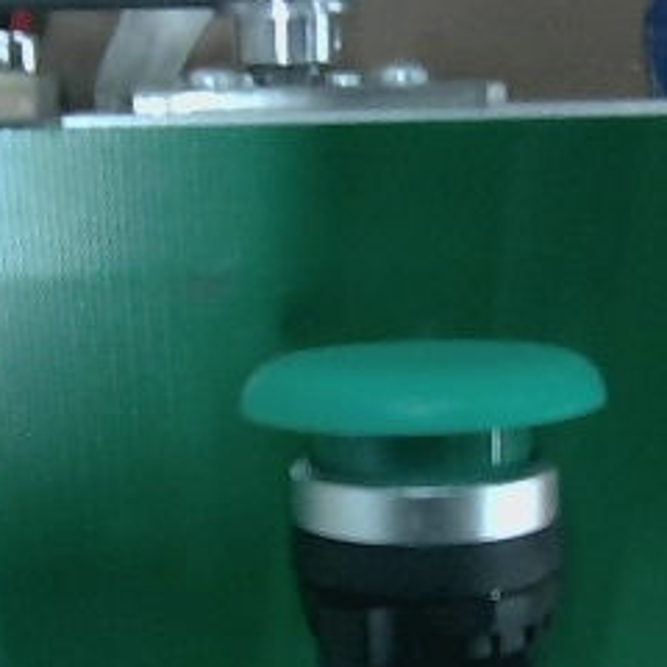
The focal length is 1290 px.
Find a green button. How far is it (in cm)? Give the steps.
Location: (404, 387)
Edge pixels: (245, 387), (604, 387)
Span in pixels = 604 - 245 = 359 px
True span ≈ 4.0 cm
Depth = focal length · true span / span in pixels = 1290 · 4.0 / 359 = 14.4 cm
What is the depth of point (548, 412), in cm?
13.8
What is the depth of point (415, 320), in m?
0.166
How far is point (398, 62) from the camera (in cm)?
22.7
